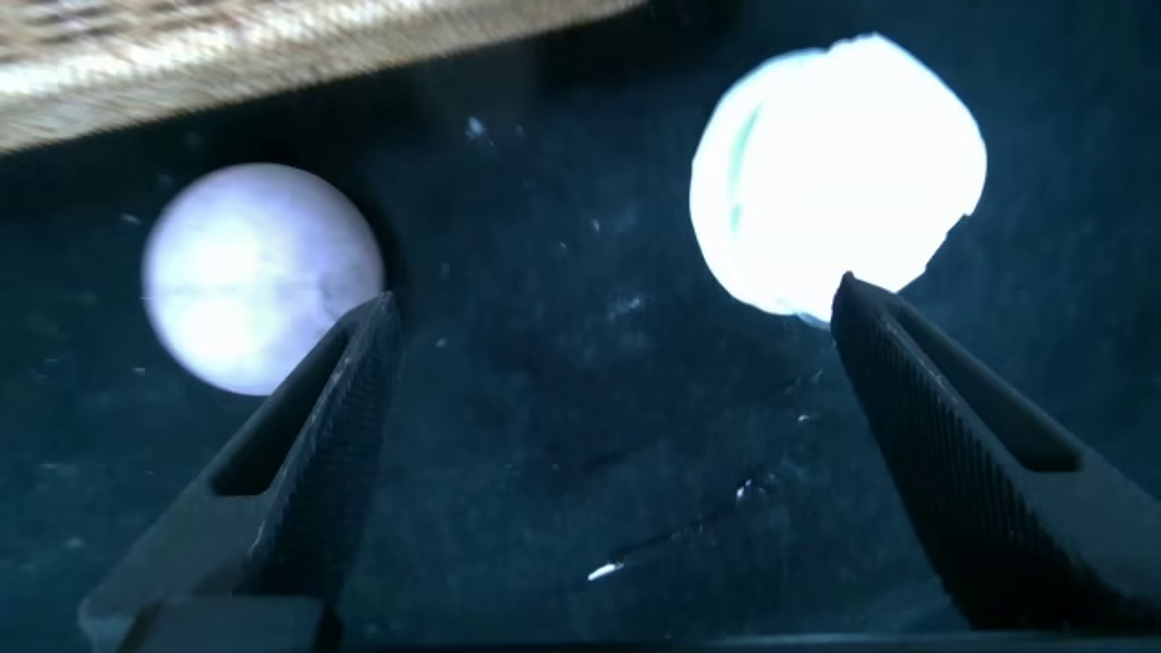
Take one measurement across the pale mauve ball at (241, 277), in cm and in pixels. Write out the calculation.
Actual span: about 6.4 cm
Endpoints: (167, 347), (335, 191)
Span in pixels = sqrt((335 - 167)^2 + (347 - 191)^2) = 229 px
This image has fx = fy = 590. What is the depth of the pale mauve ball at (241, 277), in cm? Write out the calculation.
Depth = focal length * actual span / span in pixels = 590 * 6.4 / 229 = 16.5 cm
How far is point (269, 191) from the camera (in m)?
0.160
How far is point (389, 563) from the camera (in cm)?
24.0
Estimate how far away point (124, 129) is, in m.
0.183
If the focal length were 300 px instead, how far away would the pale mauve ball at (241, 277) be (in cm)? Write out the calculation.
Depth = focal length * actual span / span in pixels = 300 * 6.4 / 229 = 8.4 cm
